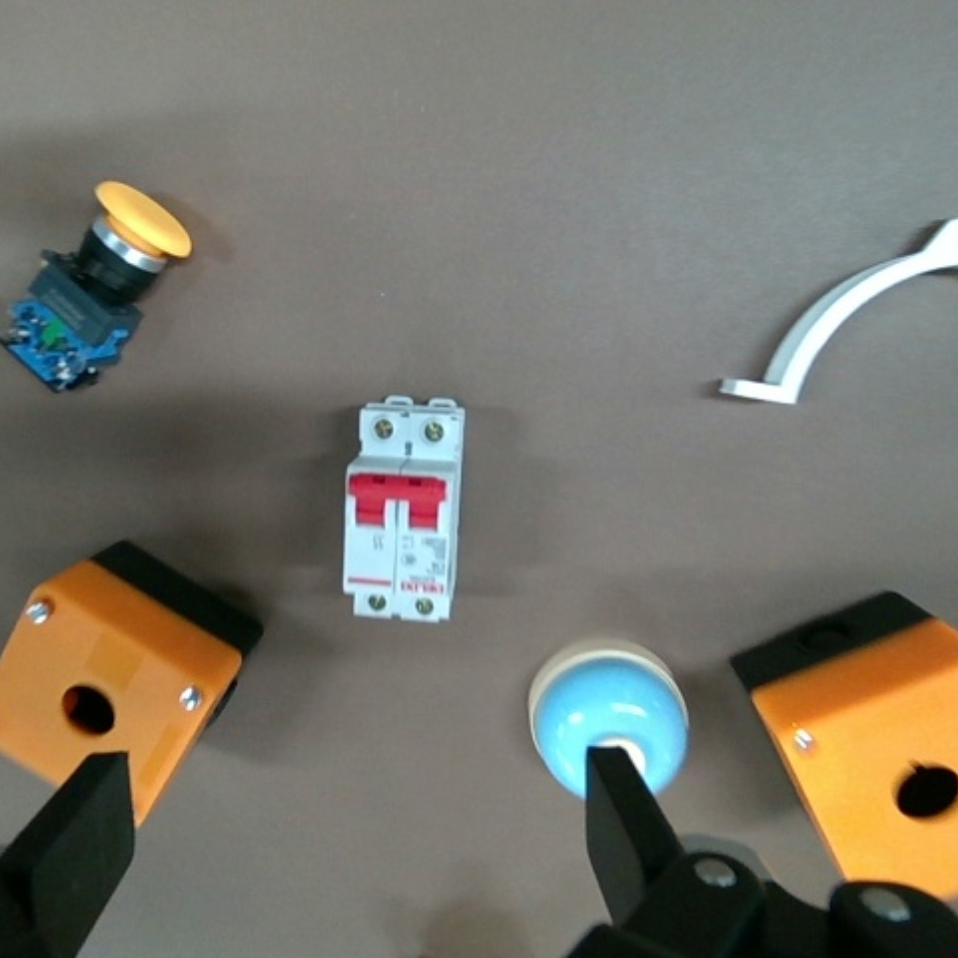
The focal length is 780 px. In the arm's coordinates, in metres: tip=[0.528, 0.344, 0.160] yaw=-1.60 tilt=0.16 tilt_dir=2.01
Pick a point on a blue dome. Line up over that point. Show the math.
Blue dome: at (609, 717)
Where the gripper would land: (416, 605)
Error right in the image: about 0.070 m
Error up in the image: about -0.052 m
Image right, in the arm's axes = (cos(yaw), sin(yaw)) = (cos(-1.60), sin(-1.60)) = (-0.029, -1.000)
Image up, in the arm's axes = (-sin(yaw), cos(yaw)) = (1.000, -0.029)
Move = error right * image right + error up * image up = 0.070 * (-0.029, -1.000) + (-0.052) * (1.000, -0.029) = (-0.054, -0.068) m
Goal = tip + move = (0.528, 0.344) + (-0.054, -0.068) = (0.474, 0.276) m
Length of the move = sqrt((-0.054)^2 + (-0.068)^2) = 0.087 m
Already lined up (within 0.02 m)? 0.087 >= 0.02, so no
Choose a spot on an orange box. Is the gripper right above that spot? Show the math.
Orange box: at (891, 745)
Where the gripper would land: (416, 605)
Error right in the image: about 0.156 m
Error up in the image: about -0.044 m
Image right, in the arm's axes = (cos(yaw), sin(yaw)) = (cos(-1.60), sin(-1.60)) = (-0.029, -1.000)
Image up, in the arm's axes = (-sin(yaw), cos(yaw)) = (1.000, -0.029)
Move = error right * image right + error up * image up = 0.156 * (-0.029, -1.000) + (-0.044) * (1.000, -0.029) = (-0.049, -0.155) m
Goal = tip + move = (0.528, 0.344) + (-0.049, -0.155) = (0.479, 0.189) m
Length of the move = sqrt((-0.049)^2 + (-0.155)^2) = 0.163 m
Lined up (within 0.02 m)? 0.163 >= 0.02, so no
